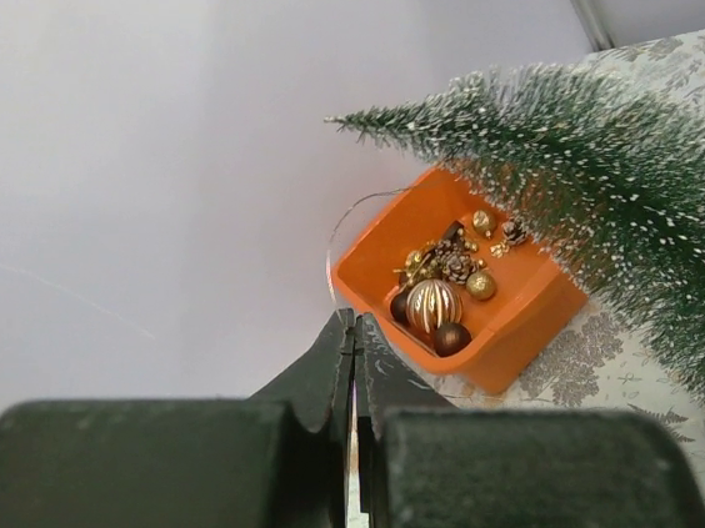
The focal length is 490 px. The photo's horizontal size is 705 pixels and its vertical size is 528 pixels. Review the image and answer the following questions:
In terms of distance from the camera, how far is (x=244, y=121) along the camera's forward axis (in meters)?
0.711

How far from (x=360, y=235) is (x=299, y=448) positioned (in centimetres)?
76.7

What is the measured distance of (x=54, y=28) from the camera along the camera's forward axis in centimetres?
59.4

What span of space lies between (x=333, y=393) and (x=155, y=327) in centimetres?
70.5

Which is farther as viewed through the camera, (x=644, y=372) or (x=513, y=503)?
(x=644, y=372)

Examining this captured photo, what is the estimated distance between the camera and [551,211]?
234mm

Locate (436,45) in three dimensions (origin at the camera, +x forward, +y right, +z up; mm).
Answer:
(818, 144, 372)

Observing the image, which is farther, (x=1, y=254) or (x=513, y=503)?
(x=1, y=254)

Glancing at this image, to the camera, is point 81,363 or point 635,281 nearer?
point 635,281

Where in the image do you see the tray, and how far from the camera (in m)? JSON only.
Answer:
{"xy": [515, 335], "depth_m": 0.498}

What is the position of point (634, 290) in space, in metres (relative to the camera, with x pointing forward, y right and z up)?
(0.245, 0.144, -0.013)

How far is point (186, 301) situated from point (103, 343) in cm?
12.7

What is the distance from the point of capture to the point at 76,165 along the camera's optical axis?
634mm

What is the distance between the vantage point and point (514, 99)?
0.219 metres

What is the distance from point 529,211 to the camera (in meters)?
0.237

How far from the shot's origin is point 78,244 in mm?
654

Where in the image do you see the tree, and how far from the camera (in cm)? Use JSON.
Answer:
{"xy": [609, 192], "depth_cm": 22.7}

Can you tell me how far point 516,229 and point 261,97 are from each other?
418 mm

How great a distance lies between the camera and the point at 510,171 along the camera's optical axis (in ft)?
0.741
